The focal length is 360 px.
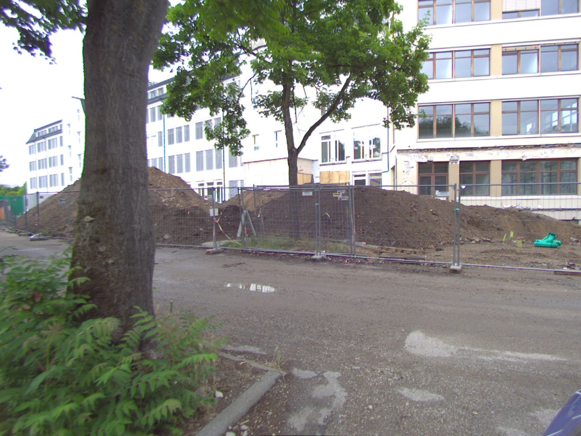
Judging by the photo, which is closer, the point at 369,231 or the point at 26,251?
the point at 26,251

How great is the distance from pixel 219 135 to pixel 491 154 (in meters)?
20.7

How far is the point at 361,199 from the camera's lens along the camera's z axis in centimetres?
1491

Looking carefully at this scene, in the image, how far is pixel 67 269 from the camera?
337 inches

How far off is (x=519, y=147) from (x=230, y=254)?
79.3ft

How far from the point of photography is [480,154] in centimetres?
2584

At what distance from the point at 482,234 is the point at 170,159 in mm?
47020

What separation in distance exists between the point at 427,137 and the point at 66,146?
65.7m

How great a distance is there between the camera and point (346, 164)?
35603 mm

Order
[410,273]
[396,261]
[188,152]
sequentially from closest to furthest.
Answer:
1. [410,273]
2. [396,261]
3. [188,152]

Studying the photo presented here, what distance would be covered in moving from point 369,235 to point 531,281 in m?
6.25

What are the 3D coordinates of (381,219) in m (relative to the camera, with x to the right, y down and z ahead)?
(3.57, 0.06, 13.98)

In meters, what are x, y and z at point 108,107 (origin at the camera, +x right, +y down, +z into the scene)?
(-1.33, -0.78, 2.66)

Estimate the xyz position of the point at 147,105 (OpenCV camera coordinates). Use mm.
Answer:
(-1169, -885, 2960)

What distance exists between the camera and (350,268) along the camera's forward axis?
8.57 m

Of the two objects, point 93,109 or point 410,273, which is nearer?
point 93,109

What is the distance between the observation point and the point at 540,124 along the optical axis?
30413 millimetres

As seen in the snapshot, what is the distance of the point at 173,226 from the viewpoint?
14.3 m

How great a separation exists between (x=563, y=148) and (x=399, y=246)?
21.4 meters

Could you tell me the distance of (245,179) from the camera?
130ft

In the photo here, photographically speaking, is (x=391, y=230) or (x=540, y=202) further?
(x=540, y=202)

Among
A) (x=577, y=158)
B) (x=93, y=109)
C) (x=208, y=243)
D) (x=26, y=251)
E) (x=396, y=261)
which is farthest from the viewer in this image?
(x=577, y=158)

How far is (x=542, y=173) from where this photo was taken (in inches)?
1203
